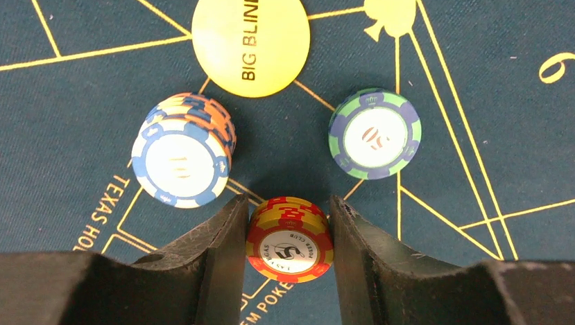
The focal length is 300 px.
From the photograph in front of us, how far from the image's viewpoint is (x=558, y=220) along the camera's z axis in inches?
6.31

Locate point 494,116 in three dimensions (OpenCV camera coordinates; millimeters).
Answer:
(96, -22, 137)

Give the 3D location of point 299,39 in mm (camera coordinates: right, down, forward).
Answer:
(5, -50, 122)

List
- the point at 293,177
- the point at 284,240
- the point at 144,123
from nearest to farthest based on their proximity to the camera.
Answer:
the point at 284,240
the point at 144,123
the point at 293,177

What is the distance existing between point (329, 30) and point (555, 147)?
0.409ft

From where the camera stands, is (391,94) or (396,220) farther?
(396,220)

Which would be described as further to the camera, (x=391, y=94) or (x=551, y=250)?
(x=551, y=250)

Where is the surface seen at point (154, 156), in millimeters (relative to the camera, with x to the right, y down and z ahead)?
(-54, -2, 122)

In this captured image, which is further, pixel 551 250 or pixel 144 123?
pixel 551 250

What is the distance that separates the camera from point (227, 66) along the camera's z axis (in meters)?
0.127

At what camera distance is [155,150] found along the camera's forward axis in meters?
0.121

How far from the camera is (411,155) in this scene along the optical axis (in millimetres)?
132

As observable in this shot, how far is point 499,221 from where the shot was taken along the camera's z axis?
6.35 inches

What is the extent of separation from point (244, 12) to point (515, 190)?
6.23 inches

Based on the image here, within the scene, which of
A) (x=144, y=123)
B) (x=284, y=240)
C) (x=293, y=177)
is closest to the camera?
(x=284, y=240)

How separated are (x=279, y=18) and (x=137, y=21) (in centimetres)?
5.8

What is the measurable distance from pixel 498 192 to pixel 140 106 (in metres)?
0.183

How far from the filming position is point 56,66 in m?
0.132

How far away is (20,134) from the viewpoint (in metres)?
0.144

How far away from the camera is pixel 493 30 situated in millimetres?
123

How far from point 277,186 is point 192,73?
0.066m

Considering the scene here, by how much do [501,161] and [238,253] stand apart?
0.139 metres

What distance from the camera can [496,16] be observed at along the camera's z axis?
0.395 feet
